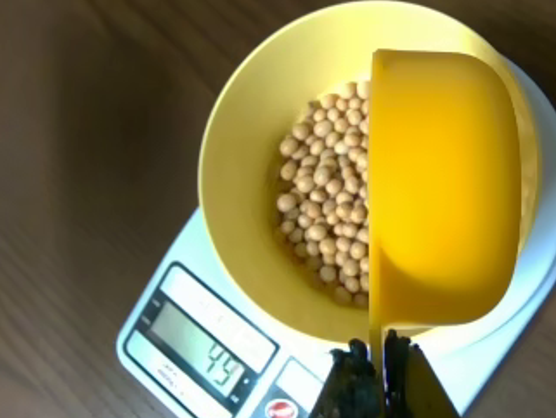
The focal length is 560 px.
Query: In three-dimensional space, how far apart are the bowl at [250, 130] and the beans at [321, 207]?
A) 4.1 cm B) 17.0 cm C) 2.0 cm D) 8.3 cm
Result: A
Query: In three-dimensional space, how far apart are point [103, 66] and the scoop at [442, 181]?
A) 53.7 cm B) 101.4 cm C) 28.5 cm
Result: C
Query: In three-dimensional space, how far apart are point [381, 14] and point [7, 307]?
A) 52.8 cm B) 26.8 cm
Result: B
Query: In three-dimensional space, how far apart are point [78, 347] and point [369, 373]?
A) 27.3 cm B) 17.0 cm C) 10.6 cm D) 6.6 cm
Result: A
